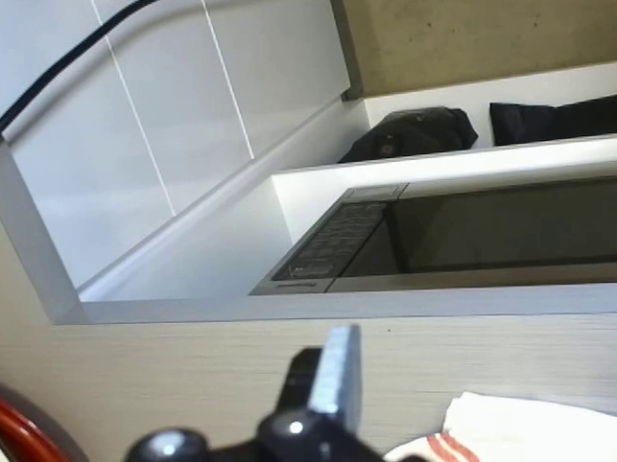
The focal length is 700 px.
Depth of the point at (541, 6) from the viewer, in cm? 115.0cm.
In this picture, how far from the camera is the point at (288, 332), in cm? 51.0cm.
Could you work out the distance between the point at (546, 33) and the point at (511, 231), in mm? 647mm.
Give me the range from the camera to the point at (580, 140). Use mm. 768mm.
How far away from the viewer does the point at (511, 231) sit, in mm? 649mm.
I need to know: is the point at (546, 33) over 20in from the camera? Yes.
